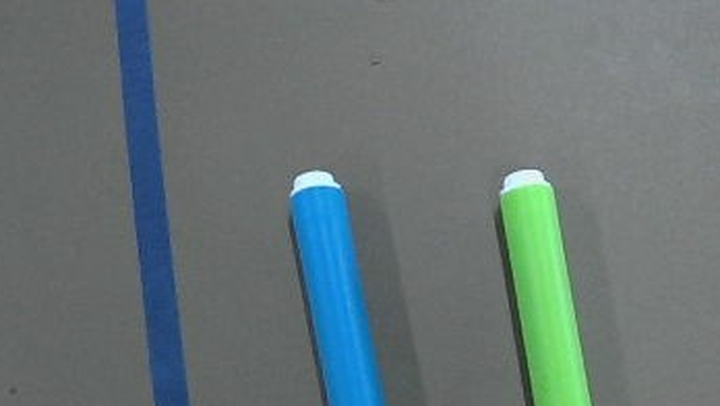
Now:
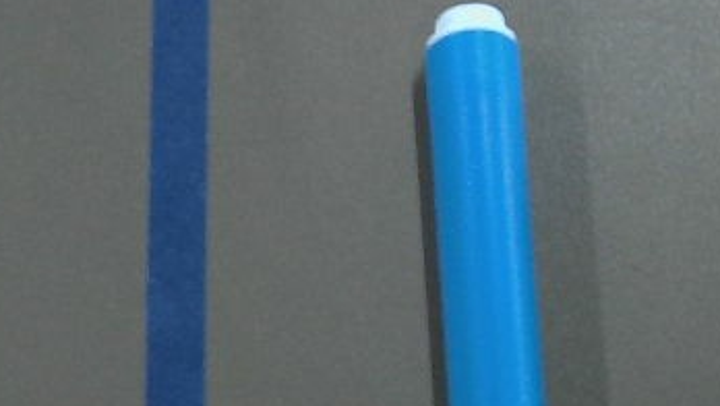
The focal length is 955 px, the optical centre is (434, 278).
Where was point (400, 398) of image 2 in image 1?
[303, 403]
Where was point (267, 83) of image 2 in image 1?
[204, 232]
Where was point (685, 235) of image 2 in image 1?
[456, 284]
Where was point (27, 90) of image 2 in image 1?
[64, 256]
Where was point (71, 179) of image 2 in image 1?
[96, 304]
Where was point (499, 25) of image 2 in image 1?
[329, 181]
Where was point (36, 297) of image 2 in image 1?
[85, 375]
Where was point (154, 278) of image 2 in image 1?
[152, 355]
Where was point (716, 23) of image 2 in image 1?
[460, 159]
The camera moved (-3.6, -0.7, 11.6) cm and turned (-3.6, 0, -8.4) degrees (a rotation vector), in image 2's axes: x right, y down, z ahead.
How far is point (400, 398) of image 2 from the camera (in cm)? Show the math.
Match in image 1: (303, 403)
Lens distortion: small
Corrected for the turn = (303, 403) rotated by (3.6, 0, 8.4) degrees = (291, 322)
Parallax in x = 291 - 400 = -109 px
Pixels from centre = 291 - 434 = -143 px
Depth = (focal length * move right - pixels from centre * move ahead) / parallax = (955 * (-3.6) - (-143) * 11.6) / (-109) = (-3438 - (-1658.8)) / (-109) = -1779.2 / (-109) = 16.3 cm
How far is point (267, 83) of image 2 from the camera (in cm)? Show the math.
Match in image 1: (204, 232)
Lens distortion: small
Corrected for the turn = (204, 232) rotated by (3.6, 0, 8.4) degrees = (216, 138)
Parallax in y = 138 - 83 = 55 px
Pixels from centre = 138 - 278 = -140 px
Depth = (focal length * move down - pixels from centre * move ahead) / parallax = (955 * (-0.7) - (-140) * 11.6) / 55 = (-668.5 - (-1624)) / 55 = 955.5 / 55 = 17.4 cm
